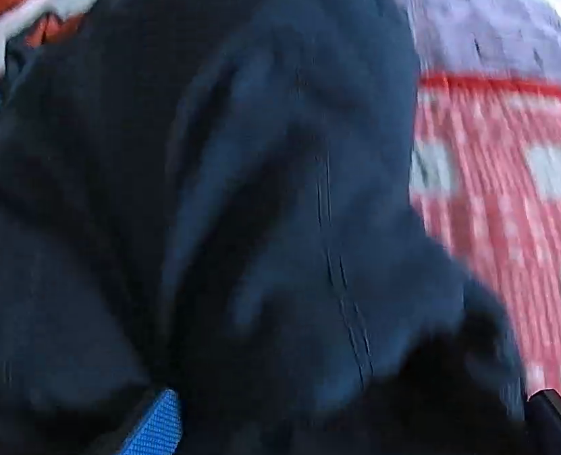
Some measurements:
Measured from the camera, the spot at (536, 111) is 20.7 cm away.
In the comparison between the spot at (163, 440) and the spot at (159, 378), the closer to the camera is the spot at (163, 440).
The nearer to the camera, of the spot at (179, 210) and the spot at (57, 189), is the spot at (179, 210).
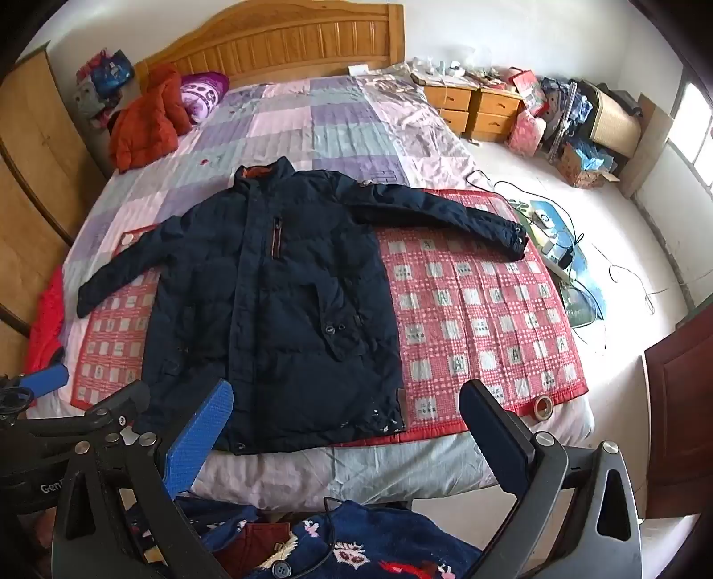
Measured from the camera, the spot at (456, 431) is 46.4 cm away.
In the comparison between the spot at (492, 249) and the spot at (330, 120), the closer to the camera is the spot at (492, 249).
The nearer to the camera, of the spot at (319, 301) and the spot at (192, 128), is the spot at (319, 301).
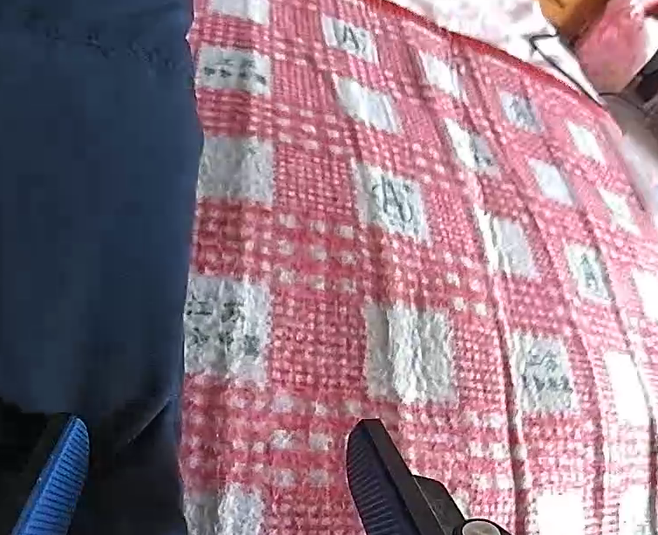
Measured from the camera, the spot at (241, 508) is 15.5 cm away.
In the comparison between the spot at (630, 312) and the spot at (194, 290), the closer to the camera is the spot at (194, 290).
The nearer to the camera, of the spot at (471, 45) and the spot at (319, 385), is the spot at (319, 385).
